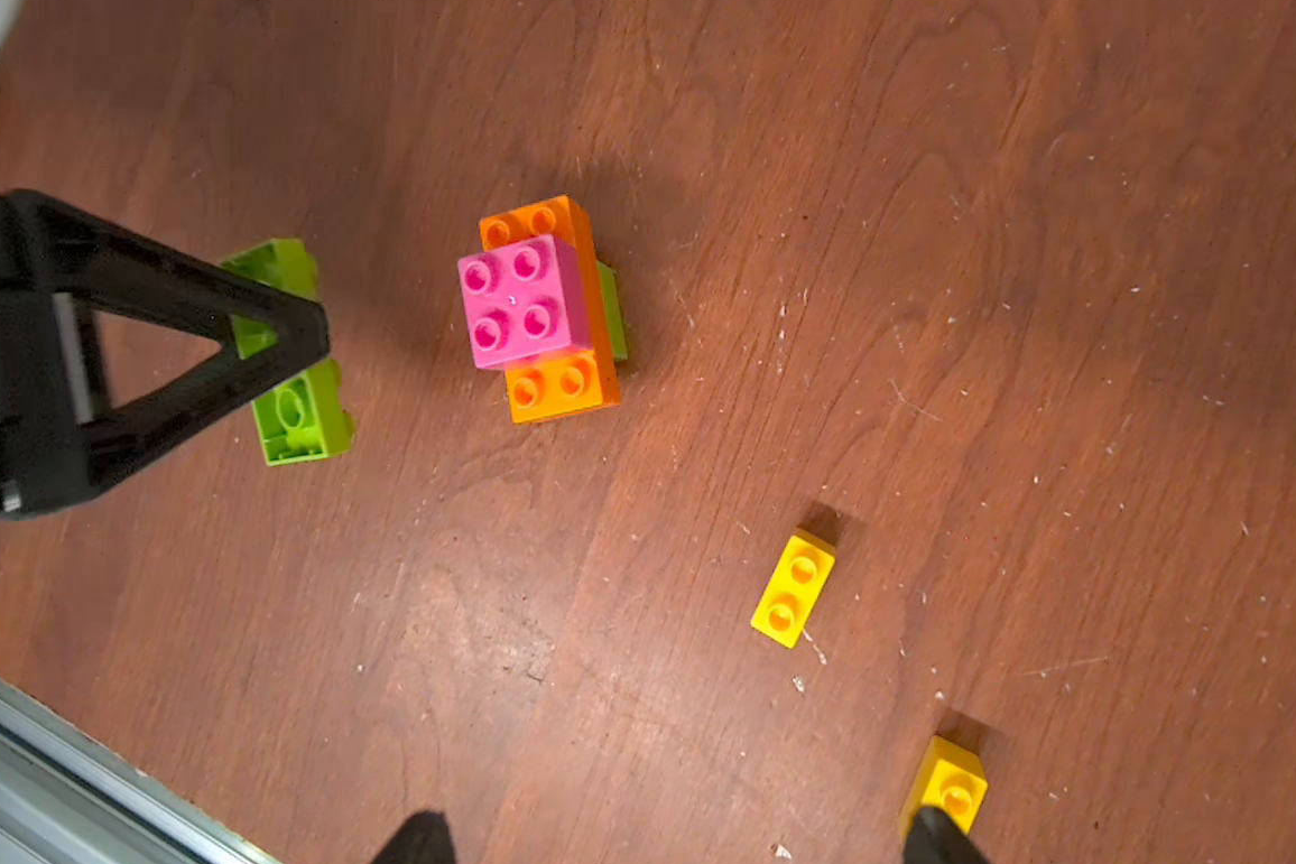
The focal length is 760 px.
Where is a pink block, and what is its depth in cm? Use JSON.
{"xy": [520, 284], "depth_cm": 22.2}
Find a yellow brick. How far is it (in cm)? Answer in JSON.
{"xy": [804, 568], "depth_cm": 23.9}
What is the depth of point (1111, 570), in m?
0.238
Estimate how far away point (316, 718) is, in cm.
30.6
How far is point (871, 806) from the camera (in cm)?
25.6
